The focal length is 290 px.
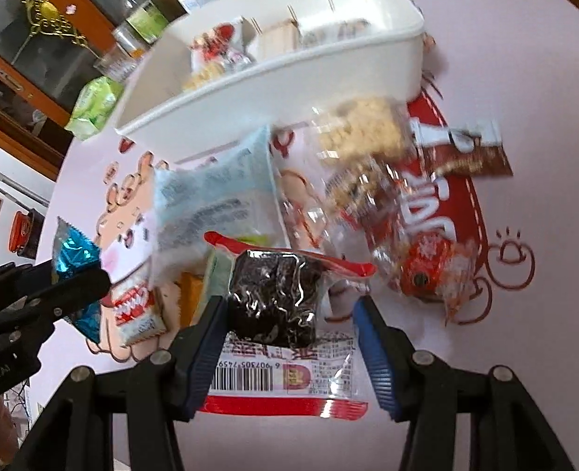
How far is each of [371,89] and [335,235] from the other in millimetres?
127

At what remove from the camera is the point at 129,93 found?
0.266 meters

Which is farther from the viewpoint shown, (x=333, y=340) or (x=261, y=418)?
(x=261, y=418)

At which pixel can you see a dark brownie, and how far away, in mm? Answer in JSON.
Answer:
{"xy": [275, 303], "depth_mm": 114}

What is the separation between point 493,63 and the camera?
0.208 m

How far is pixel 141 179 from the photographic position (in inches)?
13.21

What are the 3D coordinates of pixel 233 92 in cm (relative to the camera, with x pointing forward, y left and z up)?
(21.1, 4.6, 11.7)

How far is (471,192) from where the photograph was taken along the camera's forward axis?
0.606ft

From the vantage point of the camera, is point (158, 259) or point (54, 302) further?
point (158, 259)

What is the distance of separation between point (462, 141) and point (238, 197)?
0.600 ft

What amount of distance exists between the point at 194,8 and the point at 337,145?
1.843ft

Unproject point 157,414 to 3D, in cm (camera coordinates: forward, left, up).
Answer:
(5.4, 3.2, -4.4)

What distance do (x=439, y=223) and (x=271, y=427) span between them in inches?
7.74

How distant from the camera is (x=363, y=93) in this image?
21.6 cm

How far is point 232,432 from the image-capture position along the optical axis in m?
0.188

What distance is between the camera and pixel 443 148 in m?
0.188

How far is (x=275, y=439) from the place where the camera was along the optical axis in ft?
0.576

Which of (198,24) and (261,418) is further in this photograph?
(198,24)

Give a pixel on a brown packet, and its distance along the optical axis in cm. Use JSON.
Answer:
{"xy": [463, 157], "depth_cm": 18.3}
